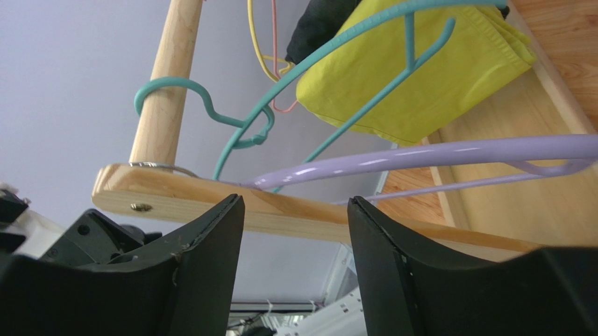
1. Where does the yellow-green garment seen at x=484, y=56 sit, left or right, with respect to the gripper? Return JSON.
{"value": "right"}
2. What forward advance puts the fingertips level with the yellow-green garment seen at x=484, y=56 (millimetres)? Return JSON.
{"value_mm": 297}
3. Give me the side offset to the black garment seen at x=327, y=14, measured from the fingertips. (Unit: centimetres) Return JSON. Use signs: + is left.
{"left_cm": -4.8}
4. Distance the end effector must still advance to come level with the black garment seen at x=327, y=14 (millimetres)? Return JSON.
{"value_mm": 377}
